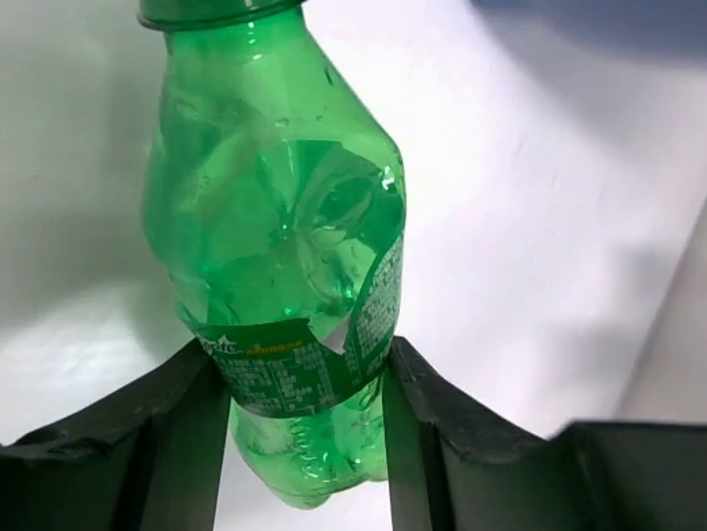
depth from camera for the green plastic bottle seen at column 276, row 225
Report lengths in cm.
10.5 centimetres
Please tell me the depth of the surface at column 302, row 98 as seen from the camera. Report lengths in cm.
10.2 centimetres
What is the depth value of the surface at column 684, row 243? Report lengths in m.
0.526 metres
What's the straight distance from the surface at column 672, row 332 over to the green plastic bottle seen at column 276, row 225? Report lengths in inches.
22.5 inches
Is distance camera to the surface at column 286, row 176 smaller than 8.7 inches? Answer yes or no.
yes
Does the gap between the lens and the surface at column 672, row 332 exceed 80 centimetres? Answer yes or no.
no
